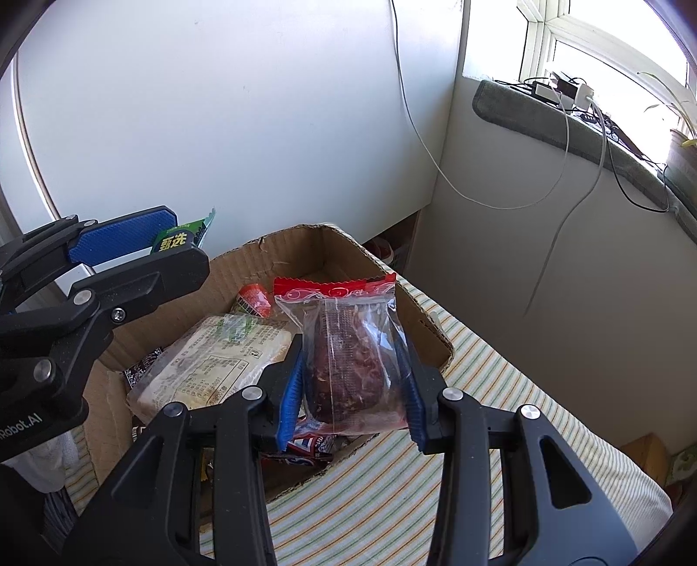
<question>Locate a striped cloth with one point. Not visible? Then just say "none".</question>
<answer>[501, 392]</answer>
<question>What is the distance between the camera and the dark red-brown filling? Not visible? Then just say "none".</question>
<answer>Depth: 0.091 meters.</answer>
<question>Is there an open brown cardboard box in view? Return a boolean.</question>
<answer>True</answer>
